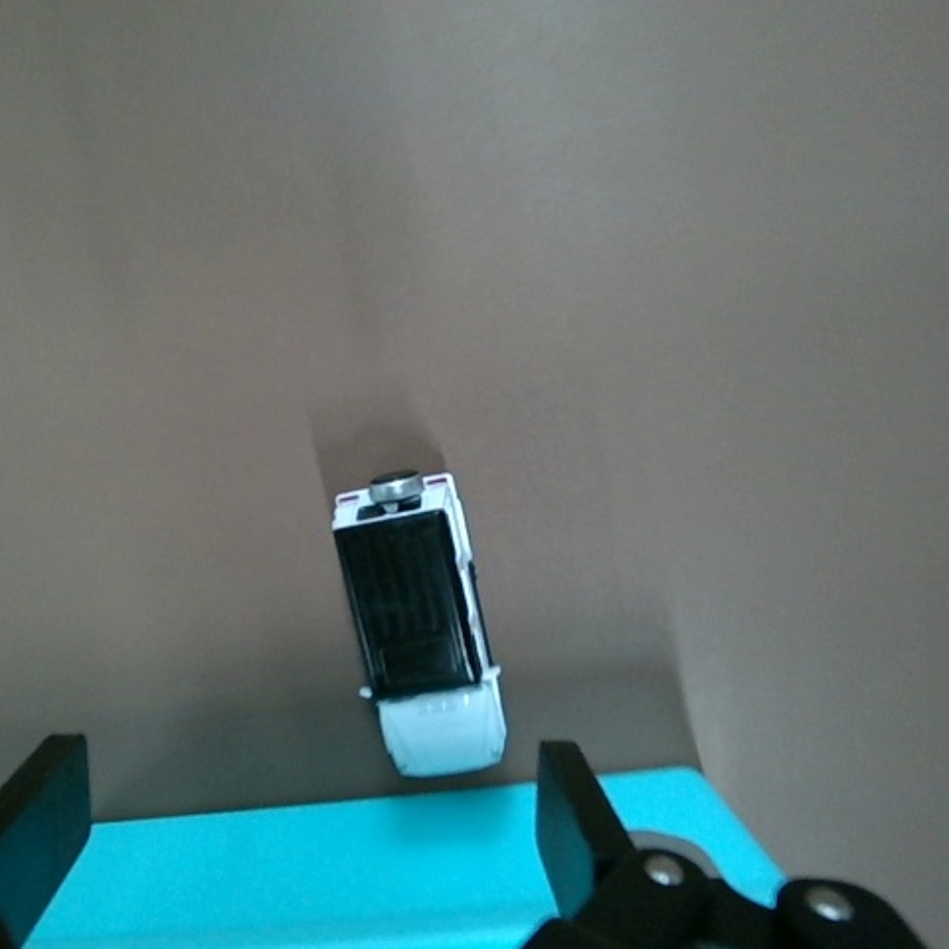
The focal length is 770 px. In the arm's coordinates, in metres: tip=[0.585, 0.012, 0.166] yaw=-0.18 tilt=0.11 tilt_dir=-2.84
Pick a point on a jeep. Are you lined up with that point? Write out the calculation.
Jeep: pixel (420, 625)
Going straight down, the gripper lands at: (372, 579)
Error right in the picture ≈ 0.018 m
Error up in the picture ≈ -0.017 m
Picture right, in the arm's axes = (cos(yaw), sin(yaw)) = (cos(-0.18), sin(-0.18)) = (0.984, -0.179)
Picture up, in the arm's axes = (-sin(yaw), cos(yaw)) = (0.179, 0.984)
Move = error right × picture right + error up × picture up = 0.018 × (0.984, -0.179) + (-0.017) × (0.179, 0.984) = (0.015, -0.020) m
Goal = tip + move = (0.585, 0.012) + (0.015, -0.020) = (0.600, -0.008) m
Length of the move = √(0.015² + (-0.020)²) = 0.025 m
Lined up (within 0.02 m)? 0.025 ≥ 0.02, so no
